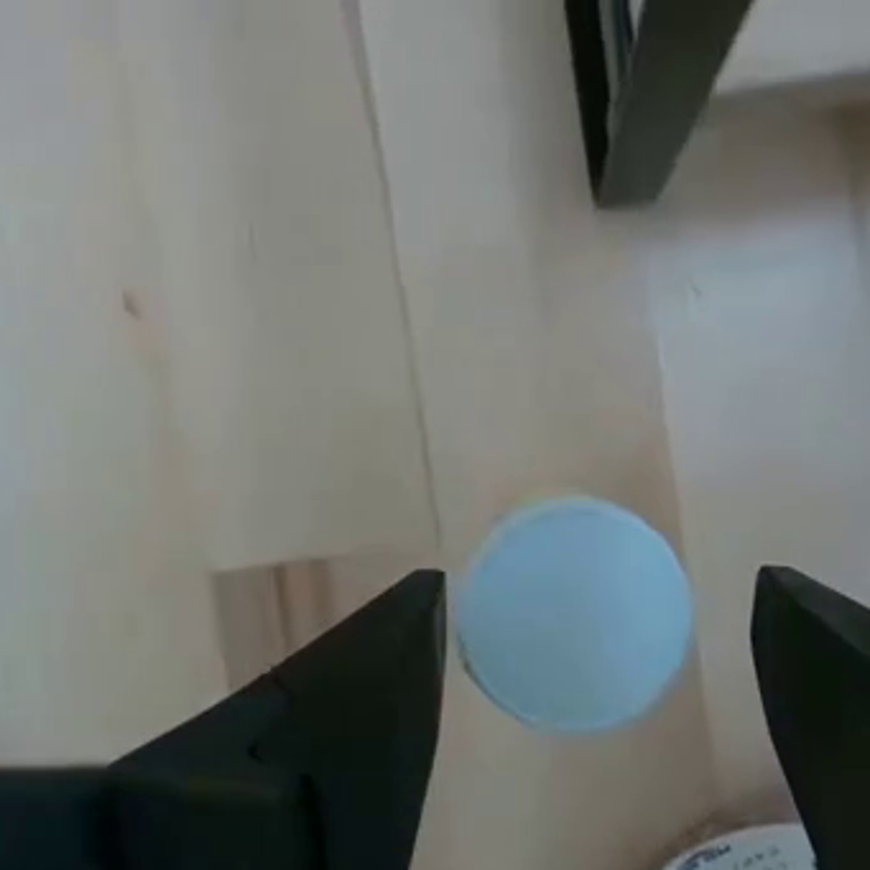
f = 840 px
Checking: how far is the white-capped bottle from my camera right now, in centimetres? Format: JSON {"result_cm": 9.1}
What's the left-right separation from the fingertips to the white-capped bottle, in centimetres? Format: JSON Positive means right. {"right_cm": -0.6}
